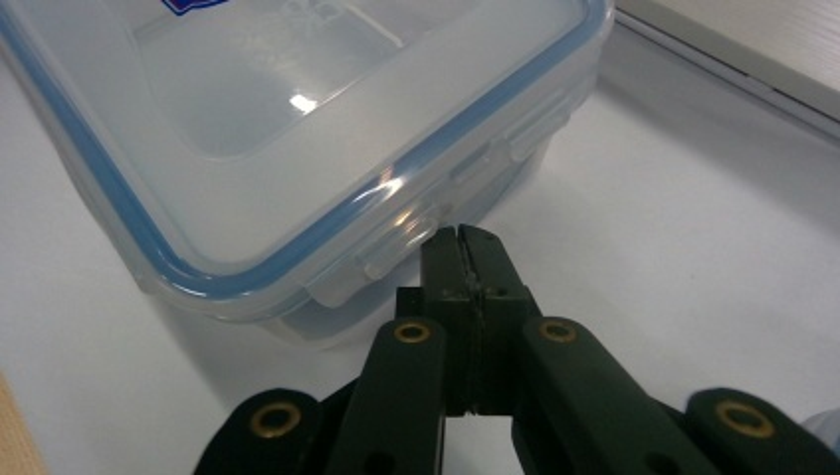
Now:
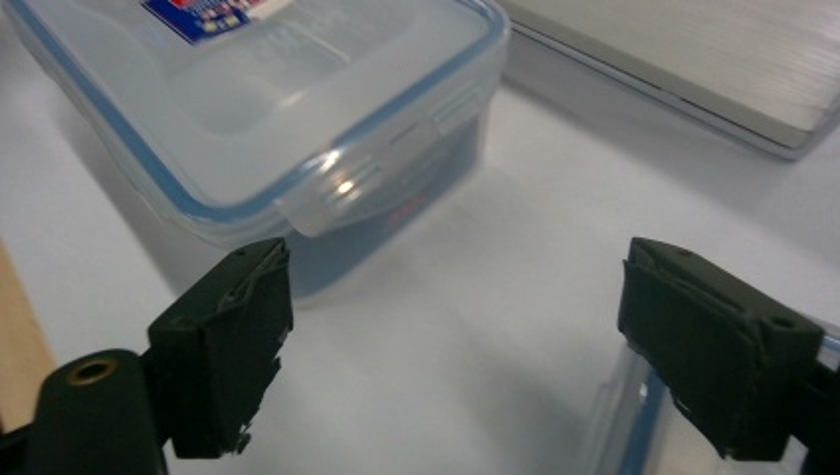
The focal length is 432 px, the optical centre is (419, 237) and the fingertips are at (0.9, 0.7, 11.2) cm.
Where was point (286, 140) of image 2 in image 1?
[310, 169]
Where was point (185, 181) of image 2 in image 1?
[167, 225]
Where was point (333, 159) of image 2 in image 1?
[377, 204]
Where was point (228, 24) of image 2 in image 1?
out of view
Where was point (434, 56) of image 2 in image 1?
[510, 50]
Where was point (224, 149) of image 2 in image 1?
[220, 177]
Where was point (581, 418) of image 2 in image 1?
out of view
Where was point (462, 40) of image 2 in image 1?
[549, 26]
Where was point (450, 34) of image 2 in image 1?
[534, 16]
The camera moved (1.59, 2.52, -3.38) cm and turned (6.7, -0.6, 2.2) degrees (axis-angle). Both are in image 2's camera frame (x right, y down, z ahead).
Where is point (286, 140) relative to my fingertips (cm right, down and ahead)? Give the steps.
Match in image 1: (310, 169)
Lens distortion: small
With the camera's turn undone = (310, 169) rotated by (-6.7, 0.6, -2.2) degrees = (314, 224)
Shift in y = 224 - 140 = 84 px
Pixels from centre = 224 - 237 = -13 px
Depth = (focal length * move down - pixels from centre * move ahead) / shift = (432 * 2.52 - (-13) * (-3.38)) / 84 = (1088.64 - 43.94) / 84 = 1044.7 / 84 = 12.4 cm
Right of the camera = (x - centre x) * depth / focal length = (286 - 419) * 12.4 / 432 = -3.8 cm
Down from the camera = (y - centre y) * depth / focal length = (140 - 237) * 12.4 / 432 = -2.8 cm
From the fingertips = (right, down, depth) - fingertips = (-3.8, -2.8, 12.4) - (0.9, 0.7, 11.2) = (-4.7, -3.5, 1.2) cm
Between the fingers? no
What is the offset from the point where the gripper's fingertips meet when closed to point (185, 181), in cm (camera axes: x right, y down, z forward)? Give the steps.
Match in image 1: (167, 225)
Lens distortion: small
With the camera's turn undone = (167, 225) rotated by (-6.7, 0.6, -2.2) degrees = (173, 285)
Shift in y = 285 - 181 = 104 px
Pixels from centre = 285 - 237 = 48 px
Depth = (focal length * move down - pixels from centre * move ahead) / shift = (432 * 2.52 - 48 * (-3.38)) / 104 = (1088.64 - (-162.24)) / 104 = 1250.88 / 104 = 12.0 cm
Right of the camera = (x - centre x) * depth / focal length = (185 - 419) * 12.0 / 432 = -6.5 cm
Down from the camera = (y - centre y) * depth / focal length = (181 - 237) * 12.0 / 432 = -1.6 cm
From the fingertips = (right, down, depth) - fingertips = (-6.5, -1.6, 12.0) - (0.9, 0.7, 11.2) = (-7.4, -2.3, 0.8) cm
Between the fingers? no
